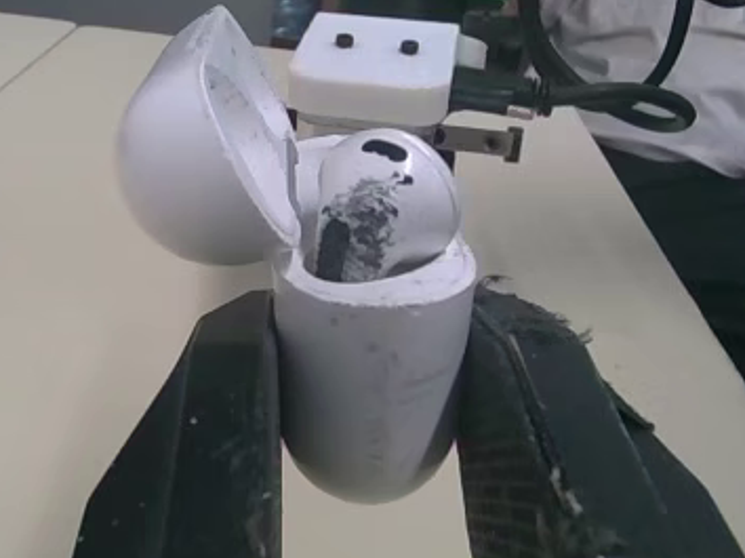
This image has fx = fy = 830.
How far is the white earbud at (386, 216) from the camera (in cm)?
8.5
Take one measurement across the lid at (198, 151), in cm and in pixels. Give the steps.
True span ≈ 2.0 cm
Endpoints: (120, 188), (284, 113)
Span in the image = √((284 − 120)² + (188 − 113)²) = 180 px
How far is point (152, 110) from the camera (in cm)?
8.1
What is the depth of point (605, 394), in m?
0.070
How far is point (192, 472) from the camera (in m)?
0.065
